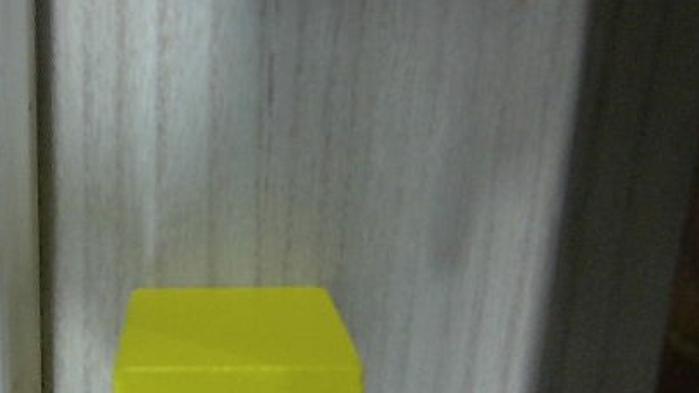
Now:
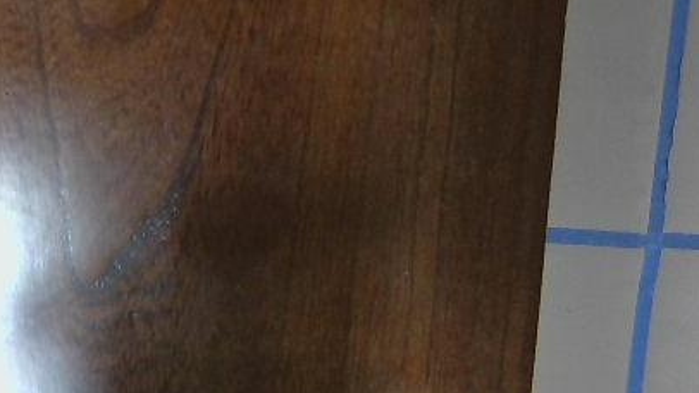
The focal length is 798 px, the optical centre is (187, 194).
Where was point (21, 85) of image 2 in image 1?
out of view
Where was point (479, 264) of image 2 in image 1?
out of view
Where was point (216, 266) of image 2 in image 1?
out of view
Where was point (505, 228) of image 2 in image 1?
out of view
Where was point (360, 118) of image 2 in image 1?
out of view
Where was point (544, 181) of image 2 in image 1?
out of view
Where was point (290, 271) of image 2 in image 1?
out of view
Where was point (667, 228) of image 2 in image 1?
out of view
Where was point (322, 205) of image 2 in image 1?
out of view
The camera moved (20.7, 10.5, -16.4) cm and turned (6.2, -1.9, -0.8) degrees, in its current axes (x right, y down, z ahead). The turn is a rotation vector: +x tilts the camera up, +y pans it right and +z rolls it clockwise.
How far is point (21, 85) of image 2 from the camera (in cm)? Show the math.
Match in image 1: out of view, so can't triangulate
Estimated depth ≈ 27.4 cm
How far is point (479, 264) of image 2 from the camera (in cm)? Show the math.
Match in image 1: out of view, so can't triangulate
Estimated depth ≈ 27.9 cm
